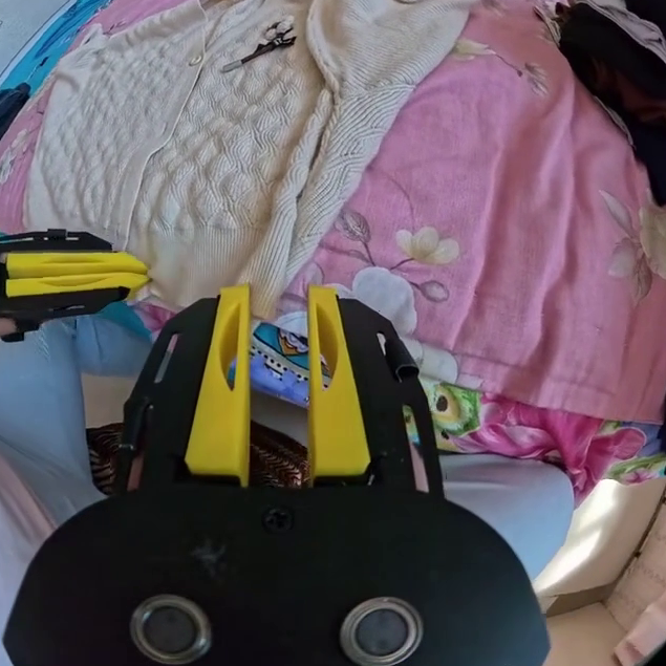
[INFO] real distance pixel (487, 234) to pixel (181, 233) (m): 0.23
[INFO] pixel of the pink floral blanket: (529, 216)
